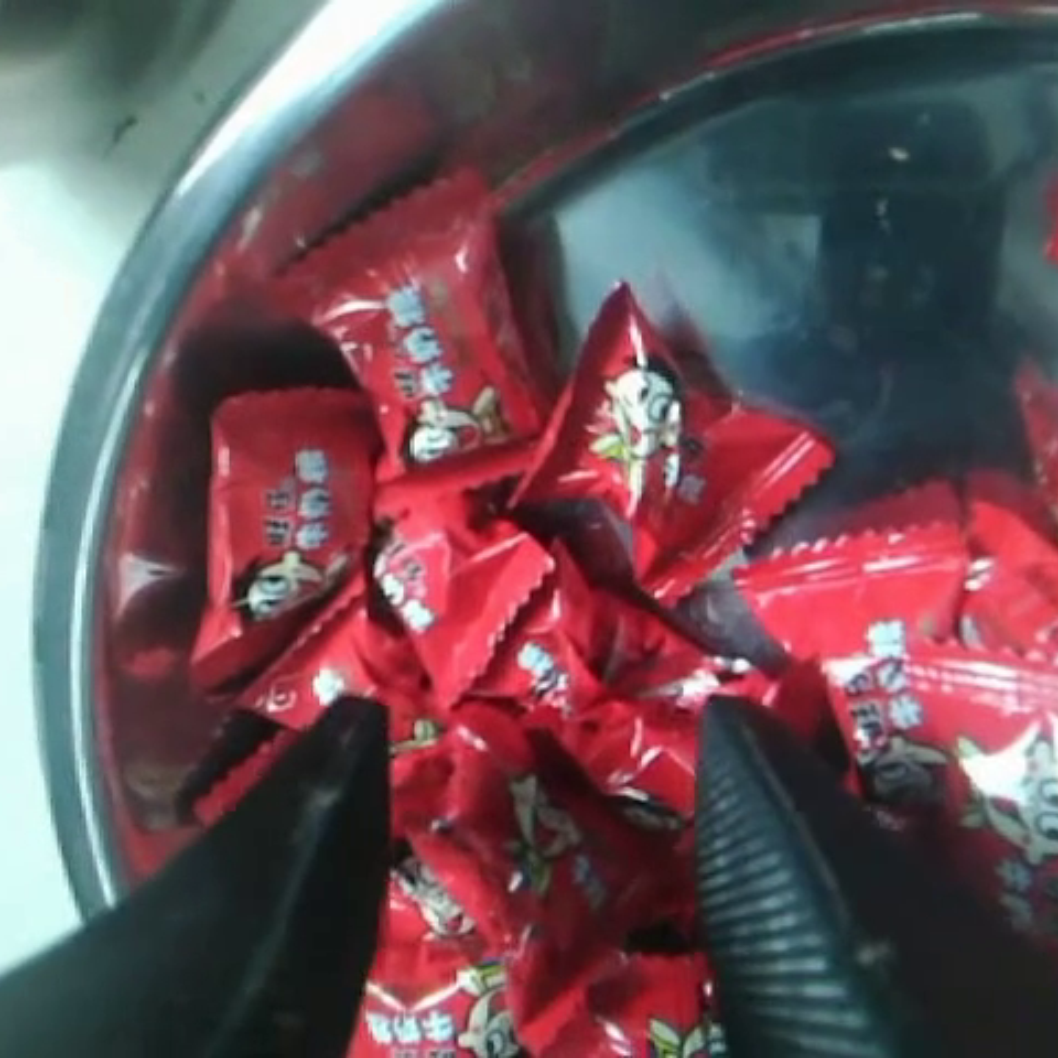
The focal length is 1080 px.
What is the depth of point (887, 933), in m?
0.07
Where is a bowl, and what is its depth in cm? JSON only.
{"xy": [821, 181], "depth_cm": 13.2}
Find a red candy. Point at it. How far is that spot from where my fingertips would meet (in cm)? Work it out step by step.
Where the fingertips would meet: at (544, 771), depth ~ 12.0 cm
Red candy: at (296, 450), depth ~ 14.3 cm
Ahead = object depth - fingertip depth = 14.3 - 12.0 = 2.3 cm
Right of the fingertips ~ -3.3 cm
Down from the fingertips ~ -3.6 cm
Straight-line distance = sqrt(ahead**2 + right**2 + down**2) = sqrt(2.3**2 + (-3.3)**2 + (-3.6)**2) = 5.4 cm
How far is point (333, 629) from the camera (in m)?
0.15
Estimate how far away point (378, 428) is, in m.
0.15
